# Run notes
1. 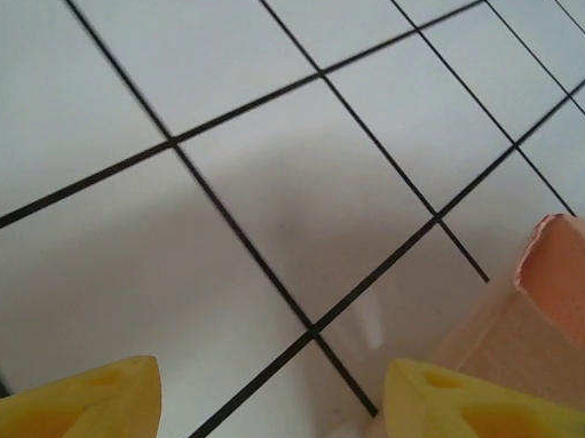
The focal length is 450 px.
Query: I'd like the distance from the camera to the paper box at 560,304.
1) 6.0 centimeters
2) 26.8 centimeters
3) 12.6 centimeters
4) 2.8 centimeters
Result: 3) 12.6 centimeters
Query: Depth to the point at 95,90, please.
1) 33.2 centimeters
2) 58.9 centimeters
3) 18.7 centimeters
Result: 3) 18.7 centimeters
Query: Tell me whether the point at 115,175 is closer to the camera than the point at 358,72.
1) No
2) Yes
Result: 2) Yes
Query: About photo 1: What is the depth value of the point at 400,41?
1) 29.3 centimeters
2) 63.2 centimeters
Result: 1) 29.3 centimeters
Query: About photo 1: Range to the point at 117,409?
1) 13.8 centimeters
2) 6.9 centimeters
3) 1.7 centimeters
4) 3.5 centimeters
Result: 2) 6.9 centimeters
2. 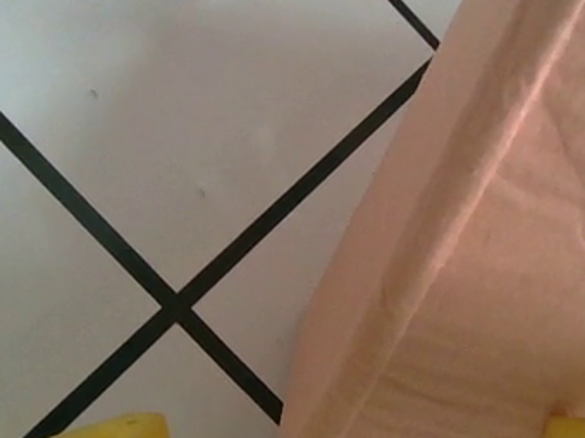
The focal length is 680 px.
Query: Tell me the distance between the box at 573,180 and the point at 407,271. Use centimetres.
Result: 2.1 centimeters
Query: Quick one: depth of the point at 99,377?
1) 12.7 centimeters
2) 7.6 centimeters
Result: 1) 12.7 centimeters
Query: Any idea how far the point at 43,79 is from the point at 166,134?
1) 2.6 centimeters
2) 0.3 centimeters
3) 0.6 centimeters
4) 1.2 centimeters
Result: 1) 2.6 centimeters
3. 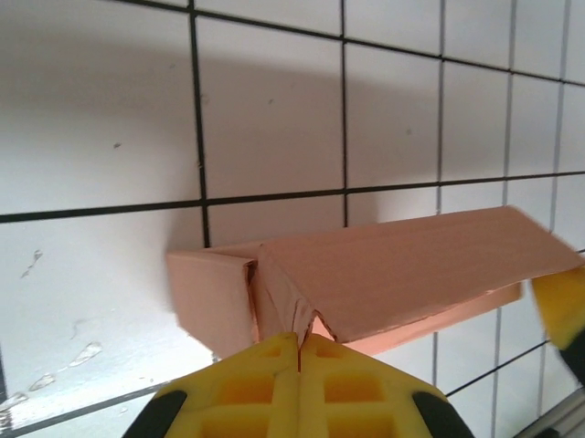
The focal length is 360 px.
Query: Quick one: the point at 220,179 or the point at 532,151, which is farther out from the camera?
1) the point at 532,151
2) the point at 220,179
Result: 1) the point at 532,151
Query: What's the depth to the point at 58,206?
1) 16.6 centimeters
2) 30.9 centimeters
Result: 1) 16.6 centimeters
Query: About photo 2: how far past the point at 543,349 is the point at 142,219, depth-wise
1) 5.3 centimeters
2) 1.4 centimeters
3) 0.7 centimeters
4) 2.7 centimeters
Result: 1) 5.3 centimeters
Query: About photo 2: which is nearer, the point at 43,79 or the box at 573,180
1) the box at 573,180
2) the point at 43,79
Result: 1) the box at 573,180
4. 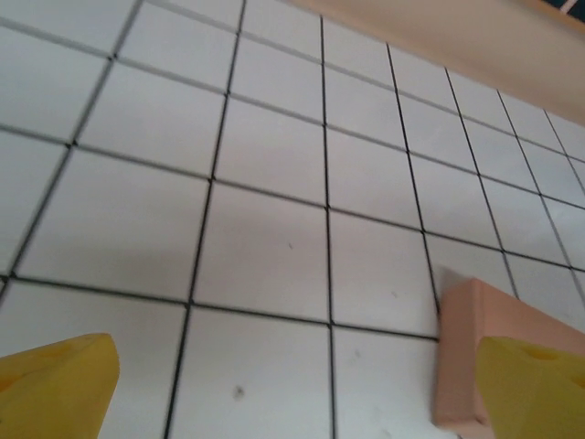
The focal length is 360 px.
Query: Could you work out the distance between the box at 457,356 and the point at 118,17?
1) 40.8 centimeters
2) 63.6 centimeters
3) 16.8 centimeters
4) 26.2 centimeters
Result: 1) 40.8 centimeters
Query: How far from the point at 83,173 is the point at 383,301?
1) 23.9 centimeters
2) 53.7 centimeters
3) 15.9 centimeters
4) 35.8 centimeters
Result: 1) 23.9 centimeters
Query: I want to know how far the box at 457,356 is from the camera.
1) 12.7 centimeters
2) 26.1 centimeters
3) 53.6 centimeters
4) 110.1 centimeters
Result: 2) 26.1 centimeters
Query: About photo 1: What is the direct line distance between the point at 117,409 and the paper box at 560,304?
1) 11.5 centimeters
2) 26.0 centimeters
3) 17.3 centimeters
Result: 1) 11.5 centimeters
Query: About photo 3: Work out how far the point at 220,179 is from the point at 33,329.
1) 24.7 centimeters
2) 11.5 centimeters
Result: 2) 11.5 centimeters
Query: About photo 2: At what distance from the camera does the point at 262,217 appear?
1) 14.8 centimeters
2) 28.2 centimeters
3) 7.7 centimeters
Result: 1) 14.8 centimeters
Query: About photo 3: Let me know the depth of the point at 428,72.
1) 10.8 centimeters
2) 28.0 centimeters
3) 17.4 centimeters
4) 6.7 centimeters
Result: 2) 28.0 centimeters
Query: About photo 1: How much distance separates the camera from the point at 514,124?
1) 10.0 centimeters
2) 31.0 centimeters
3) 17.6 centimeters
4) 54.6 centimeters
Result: 2) 31.0 centimeters
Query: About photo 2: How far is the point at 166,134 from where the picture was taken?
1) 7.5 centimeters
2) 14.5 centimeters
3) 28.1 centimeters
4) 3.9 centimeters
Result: 2) 14.5 centimeters
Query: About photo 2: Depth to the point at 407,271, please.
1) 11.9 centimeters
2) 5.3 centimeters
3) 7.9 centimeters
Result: 3) 7.9 centimeters
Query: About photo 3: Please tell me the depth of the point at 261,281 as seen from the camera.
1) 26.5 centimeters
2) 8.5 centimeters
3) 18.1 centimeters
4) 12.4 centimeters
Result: 4) 12.4 centimeters
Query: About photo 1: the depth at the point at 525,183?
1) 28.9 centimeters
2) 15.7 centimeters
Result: 1) 28.9 centimeters
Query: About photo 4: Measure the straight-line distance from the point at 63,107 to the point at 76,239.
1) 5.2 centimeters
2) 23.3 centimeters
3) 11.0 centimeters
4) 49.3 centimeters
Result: 3) 11.0 centimeters
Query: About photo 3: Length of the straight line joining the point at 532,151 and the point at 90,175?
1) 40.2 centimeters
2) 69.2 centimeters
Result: 1) 40.2 centimeters
